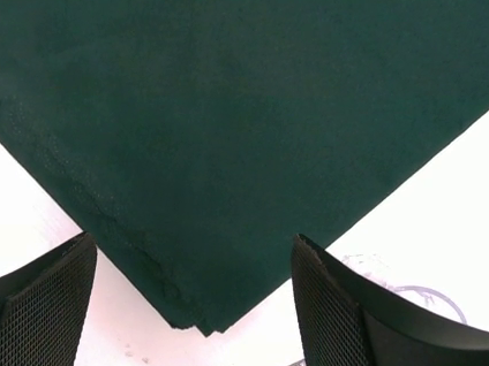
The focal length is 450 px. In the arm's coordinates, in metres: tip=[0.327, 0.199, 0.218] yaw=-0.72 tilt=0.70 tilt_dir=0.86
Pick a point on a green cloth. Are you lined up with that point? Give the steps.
Green cloth: at (219, 83)
Going straight down, the gripper lands at: (205, 168)
Offset right in the image ≈ 0.010 m
Offset up in the image ≈ 0.063 m
Image right, in the arm's axes = (cos(yaw), sin(yaw)) = (cos(-0.72), sin(-0.72)) = (0.752, -0.659)
Image up, in the arm's axes = (-sin(yaw), cos(yaw)) = (0.659, 0.752)
Move = offset right · image right + offset up · image up = 0.010 · (0.752, -0.659) + 0.063 · (0.659, 0.752) = (0.049, 0.041) m
Goal = tip + move = (0.327, 0.199) + (0.049, 0.041) = (0.376, 0.240) m
Distance to move = √(0.049² + 0.041²) = 0.064 m
Lined up (within 0.02 m)? 0.064 ≥ 0.02, so no
